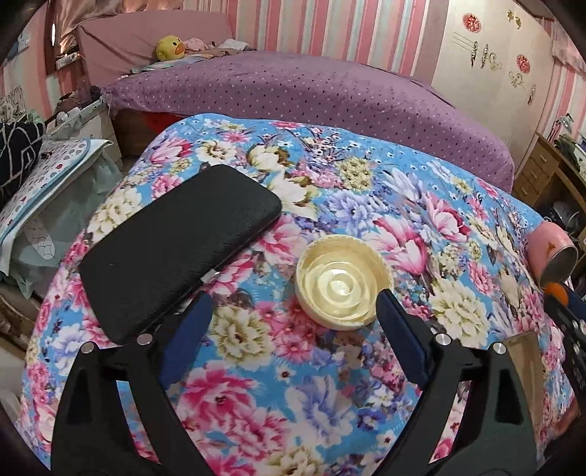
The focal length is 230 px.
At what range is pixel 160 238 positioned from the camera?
0.430 ft

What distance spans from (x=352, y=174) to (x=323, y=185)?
1.62 inches

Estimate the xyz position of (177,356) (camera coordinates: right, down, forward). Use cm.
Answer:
(-4.0, 4.3, 6.2)

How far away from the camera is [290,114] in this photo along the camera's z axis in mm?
738

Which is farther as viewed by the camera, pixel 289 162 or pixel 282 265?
pixel 289 162

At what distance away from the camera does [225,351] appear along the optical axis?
4.15 inches

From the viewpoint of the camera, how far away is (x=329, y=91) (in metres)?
0.668

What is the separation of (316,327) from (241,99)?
0.836 metres

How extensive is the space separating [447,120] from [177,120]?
110.4cm

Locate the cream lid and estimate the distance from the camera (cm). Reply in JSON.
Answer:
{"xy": [341, 282], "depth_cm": 12.1}

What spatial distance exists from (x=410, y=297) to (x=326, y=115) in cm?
73.9

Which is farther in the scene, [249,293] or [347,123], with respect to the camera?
[347,123]

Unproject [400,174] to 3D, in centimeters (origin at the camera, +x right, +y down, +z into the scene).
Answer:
(11.7, -6.3, 22.1)

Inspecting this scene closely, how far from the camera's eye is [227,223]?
147mm

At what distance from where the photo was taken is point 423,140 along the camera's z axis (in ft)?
2.261

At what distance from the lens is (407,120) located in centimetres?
66.0

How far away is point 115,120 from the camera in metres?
0.811

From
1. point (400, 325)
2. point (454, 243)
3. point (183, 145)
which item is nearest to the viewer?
point (400, 325)
